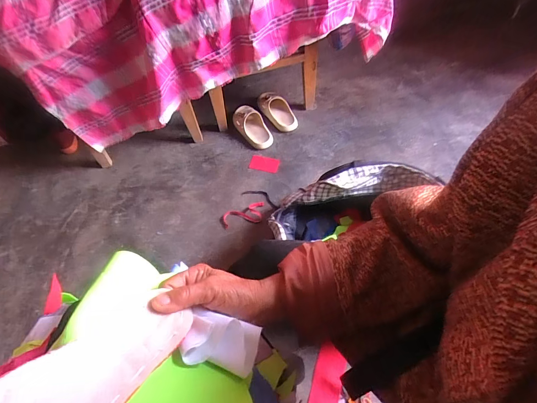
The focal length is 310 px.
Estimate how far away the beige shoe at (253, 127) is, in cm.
117.0
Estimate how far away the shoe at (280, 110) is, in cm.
120.1
